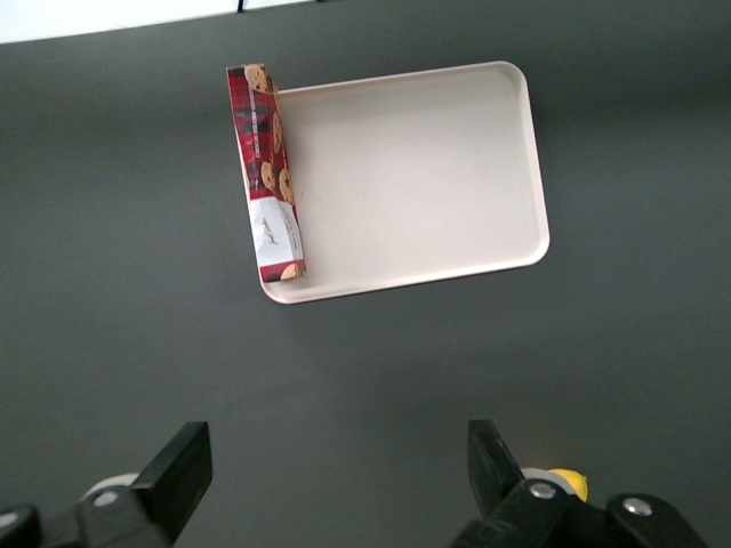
### Estimate depth: the spot at pixel column 324, row 77. Answer in millimetres. A rough figure will do. Don't use digits.
Five hundred forty millimetres

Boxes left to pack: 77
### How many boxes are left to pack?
77 boxes

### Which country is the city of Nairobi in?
Nairobi is in Kenya.

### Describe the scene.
A pale rectangular tray with rounded corners sits on a dark grey surface, with a narrow red box picturing cookies lying along its left edge. Two black gripper parts reach in from the bottom corners, and a small bit of yellow shows near the right one.

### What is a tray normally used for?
A tray is normally used for holding or carrying food and other items.

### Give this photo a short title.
Cookie Box on a Pale Tray

